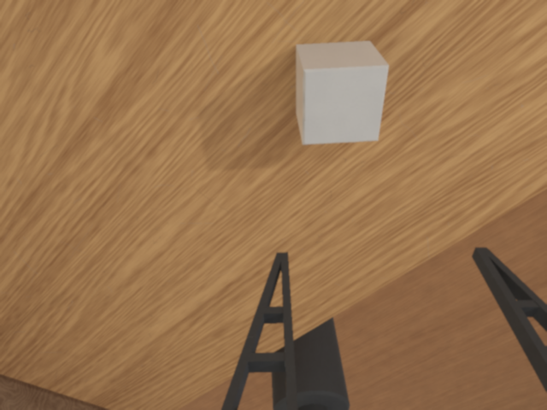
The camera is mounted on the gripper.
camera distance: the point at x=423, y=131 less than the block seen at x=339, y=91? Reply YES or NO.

NO

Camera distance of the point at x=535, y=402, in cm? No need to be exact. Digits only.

224

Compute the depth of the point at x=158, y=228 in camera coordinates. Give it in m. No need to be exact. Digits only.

0.30

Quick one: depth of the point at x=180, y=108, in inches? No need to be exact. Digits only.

10

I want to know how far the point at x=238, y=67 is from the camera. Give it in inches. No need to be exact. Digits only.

9

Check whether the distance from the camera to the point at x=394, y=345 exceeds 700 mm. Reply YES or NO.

YES

